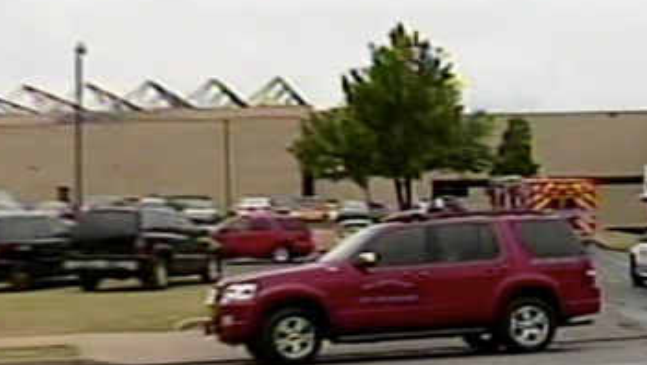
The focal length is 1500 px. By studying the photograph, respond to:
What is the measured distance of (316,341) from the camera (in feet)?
57.8

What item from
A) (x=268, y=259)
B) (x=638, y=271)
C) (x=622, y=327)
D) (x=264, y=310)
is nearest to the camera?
(x=264, y=310)

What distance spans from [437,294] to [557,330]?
2.85 metres

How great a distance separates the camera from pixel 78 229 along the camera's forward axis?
3107cm

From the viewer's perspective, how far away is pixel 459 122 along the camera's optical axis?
47.4 m

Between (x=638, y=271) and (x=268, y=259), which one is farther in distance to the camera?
(x=268, y=259)

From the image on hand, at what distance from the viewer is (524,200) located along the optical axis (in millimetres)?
50068

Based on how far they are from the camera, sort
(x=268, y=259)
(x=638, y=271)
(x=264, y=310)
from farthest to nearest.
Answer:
(x=268, y=259), (x=638, y=271), (x=264, y=310)

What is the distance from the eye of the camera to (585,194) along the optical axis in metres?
50.8

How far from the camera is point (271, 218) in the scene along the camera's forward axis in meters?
46.3

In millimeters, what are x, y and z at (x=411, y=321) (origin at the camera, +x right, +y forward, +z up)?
(1051, 17758, -1653)

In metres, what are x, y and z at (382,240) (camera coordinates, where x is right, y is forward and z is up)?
(0.71, 18.00, -0.70)

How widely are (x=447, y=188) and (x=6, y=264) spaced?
48054 mm

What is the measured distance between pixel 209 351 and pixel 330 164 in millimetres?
38604

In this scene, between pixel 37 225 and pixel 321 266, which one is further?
pixel 37 225

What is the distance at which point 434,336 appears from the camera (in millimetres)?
17983

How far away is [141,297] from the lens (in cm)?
2833

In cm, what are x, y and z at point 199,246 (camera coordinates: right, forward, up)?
(-270, 3284, -139)

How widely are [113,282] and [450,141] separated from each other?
15.2 metres

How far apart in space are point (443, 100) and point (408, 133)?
4.90 feet

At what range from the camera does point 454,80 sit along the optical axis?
155 ft

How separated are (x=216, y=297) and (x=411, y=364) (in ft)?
8.19

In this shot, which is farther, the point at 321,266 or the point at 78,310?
the point at 78,310
